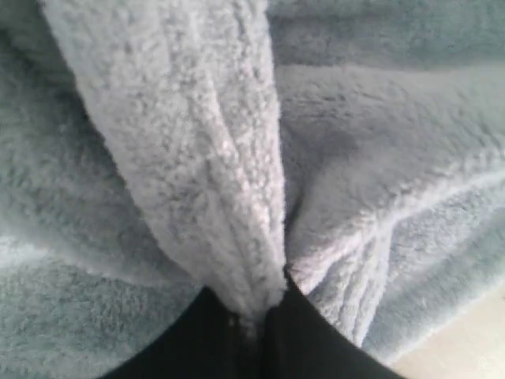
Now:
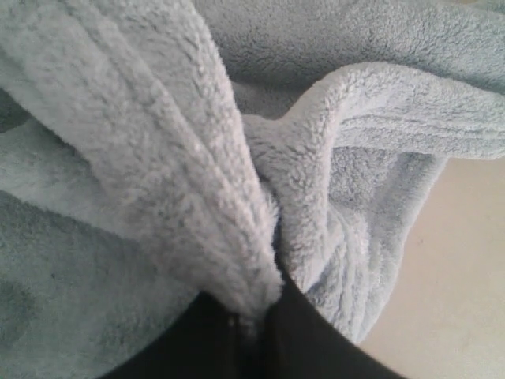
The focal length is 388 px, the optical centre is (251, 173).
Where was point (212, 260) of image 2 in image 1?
moved
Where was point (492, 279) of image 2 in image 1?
out of view
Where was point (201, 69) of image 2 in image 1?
moved
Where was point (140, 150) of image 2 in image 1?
moved
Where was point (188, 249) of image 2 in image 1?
moved
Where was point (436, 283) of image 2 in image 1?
out of view
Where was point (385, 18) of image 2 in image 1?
out of view
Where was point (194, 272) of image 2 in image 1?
moved
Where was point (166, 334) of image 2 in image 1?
on the gripper
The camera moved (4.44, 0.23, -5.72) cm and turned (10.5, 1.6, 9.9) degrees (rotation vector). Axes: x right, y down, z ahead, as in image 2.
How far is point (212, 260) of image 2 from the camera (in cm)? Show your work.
Match in image 1: it moved, so can't triangulate
Estimated depth ≈ 8.6 cm
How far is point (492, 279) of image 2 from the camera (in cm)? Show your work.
Match in image 1: out of view, so can't triangulate
Estimated depth ≈ 22.0 cm
